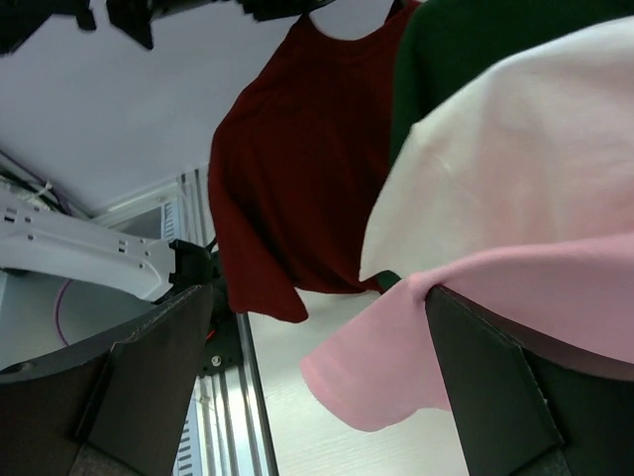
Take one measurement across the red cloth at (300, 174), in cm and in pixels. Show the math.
Physical size ~ 26.5 cm
Edges: (281, 319), (320, 32)
Apparent size = sqrt((320 - 281)**2 + (319 - 32)**2) = 290 px
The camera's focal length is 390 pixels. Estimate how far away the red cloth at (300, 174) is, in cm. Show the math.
Distance from the camera = focal length * physical size / apparent size = 390 * 26.5 / 290 = 35.6 cm
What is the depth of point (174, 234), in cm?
70.9
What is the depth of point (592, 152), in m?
0.16
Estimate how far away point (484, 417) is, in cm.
10.0
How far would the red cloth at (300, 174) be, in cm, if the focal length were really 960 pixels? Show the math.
Distance from the camera = focal length * physical size / apparent size = 960 * 26.5 / 290 = 87.7 cm
